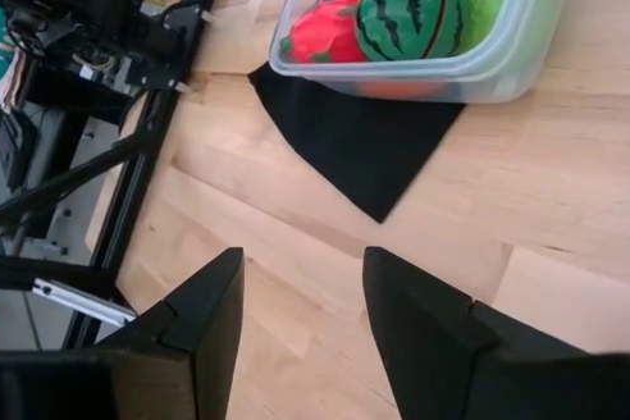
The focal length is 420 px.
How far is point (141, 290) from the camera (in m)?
0.551
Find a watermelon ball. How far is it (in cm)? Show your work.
Pixel: (411, 10)
Opposite edges: (358, 13), (466, 8)
Size in the image = √((466 − 358)² + (13 − 8)²) = 108 px
True size ≈ 5.6 cm
Depth = focal length × true size / size in the image = 420 × 5.6 / 108 = 21.8 cm
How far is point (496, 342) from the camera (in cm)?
6.0
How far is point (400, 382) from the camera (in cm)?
8.5
